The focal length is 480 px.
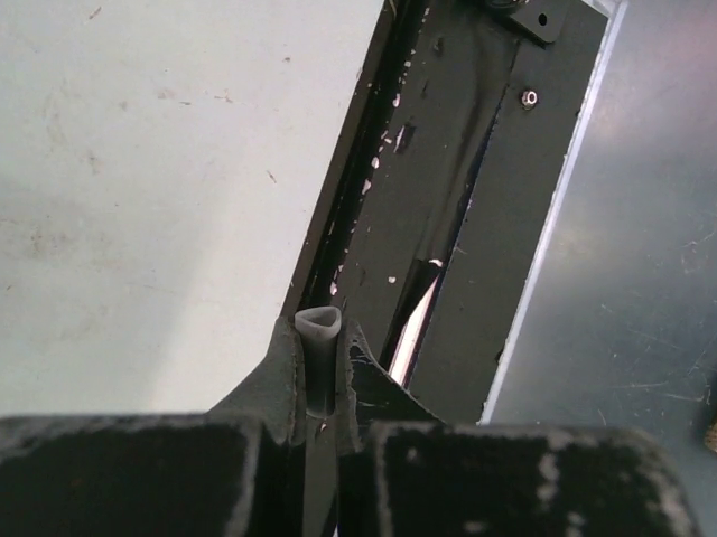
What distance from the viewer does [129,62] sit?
191mm

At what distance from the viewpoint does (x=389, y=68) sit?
0.244 m

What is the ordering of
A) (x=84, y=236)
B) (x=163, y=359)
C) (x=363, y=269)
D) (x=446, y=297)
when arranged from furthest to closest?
1. (x=446, y=297)
2. (x=363, y=269)
3. (x=163, y=359)
4. (x=84, y=236)

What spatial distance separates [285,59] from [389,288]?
0.406ft

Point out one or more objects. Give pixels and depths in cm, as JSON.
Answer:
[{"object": "small grey pen cap", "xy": [319, 331], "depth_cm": 12.6}]

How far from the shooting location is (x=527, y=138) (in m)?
0.282

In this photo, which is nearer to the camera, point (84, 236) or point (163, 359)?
point (84, 236)

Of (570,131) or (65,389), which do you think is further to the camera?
(570,131)

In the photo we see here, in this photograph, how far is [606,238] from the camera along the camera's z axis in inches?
12.77

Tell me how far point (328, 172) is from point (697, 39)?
0.949 feet

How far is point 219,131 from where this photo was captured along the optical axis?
211mm

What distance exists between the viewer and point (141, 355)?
0.682 ft

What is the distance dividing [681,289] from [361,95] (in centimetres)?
28.7

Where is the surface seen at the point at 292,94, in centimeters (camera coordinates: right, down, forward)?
(-3.1, -8.1, 22.3)

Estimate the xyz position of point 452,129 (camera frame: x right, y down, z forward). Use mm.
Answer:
(50, -75, 262)

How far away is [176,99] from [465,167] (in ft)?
0.502

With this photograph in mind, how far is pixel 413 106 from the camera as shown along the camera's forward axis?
0.820 ft

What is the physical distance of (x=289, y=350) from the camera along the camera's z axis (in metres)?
0.110
